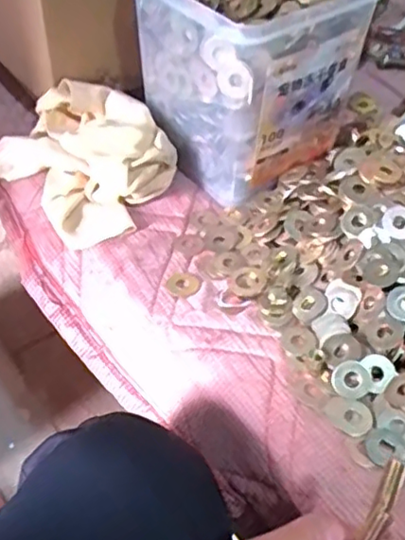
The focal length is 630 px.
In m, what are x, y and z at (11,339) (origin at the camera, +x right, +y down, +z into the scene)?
(-0.303, 0.111, 0.990)

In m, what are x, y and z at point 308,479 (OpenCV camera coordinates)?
(0.063, 0.126, 0.381)

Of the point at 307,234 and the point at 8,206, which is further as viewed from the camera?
the point at 8,206

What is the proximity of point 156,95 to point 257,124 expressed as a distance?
0.110 metres

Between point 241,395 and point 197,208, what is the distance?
0.186 meters

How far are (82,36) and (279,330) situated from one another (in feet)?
1.060

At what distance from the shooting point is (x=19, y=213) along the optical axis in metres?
0.557

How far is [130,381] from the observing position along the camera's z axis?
48.8 centimetres

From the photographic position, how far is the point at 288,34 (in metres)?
0.459

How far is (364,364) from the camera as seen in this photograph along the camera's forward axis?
0.419 m

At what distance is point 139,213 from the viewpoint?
0.530 m

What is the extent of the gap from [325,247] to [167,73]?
0.190 meters

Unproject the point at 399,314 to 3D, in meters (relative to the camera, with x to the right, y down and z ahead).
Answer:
(0.133, 0.030, 0.435)

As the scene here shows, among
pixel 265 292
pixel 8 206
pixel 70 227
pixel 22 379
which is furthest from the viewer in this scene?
pixel 22 379

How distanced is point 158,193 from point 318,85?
6.07 inches

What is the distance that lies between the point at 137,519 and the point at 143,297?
6.29 inches

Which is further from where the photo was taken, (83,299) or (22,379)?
(22,379)

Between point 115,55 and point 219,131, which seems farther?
point 115,55

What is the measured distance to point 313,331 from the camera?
453 millimetres

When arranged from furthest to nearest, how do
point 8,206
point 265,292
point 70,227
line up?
point 8,206
point 70,227
point 265,292

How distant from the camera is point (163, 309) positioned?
466mm

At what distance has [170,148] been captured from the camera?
525mm

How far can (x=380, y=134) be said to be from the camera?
56.7 cm
